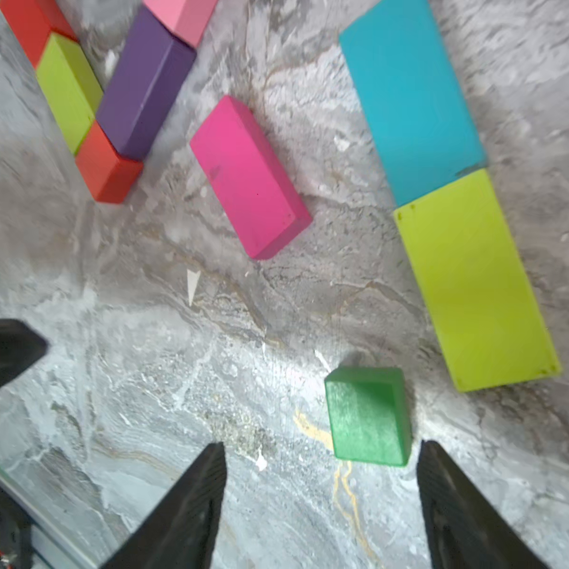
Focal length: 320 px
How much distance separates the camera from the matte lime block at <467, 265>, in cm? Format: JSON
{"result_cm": 9.9}

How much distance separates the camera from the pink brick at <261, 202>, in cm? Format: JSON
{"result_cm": 13.1}

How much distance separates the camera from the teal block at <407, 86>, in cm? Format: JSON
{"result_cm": 10.2}

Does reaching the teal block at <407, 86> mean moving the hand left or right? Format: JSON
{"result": "right"}

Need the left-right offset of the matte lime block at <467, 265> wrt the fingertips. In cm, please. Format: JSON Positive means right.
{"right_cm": 4.4}

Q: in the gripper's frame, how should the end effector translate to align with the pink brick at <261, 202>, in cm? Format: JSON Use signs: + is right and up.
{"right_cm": -2.7, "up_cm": 5.6}

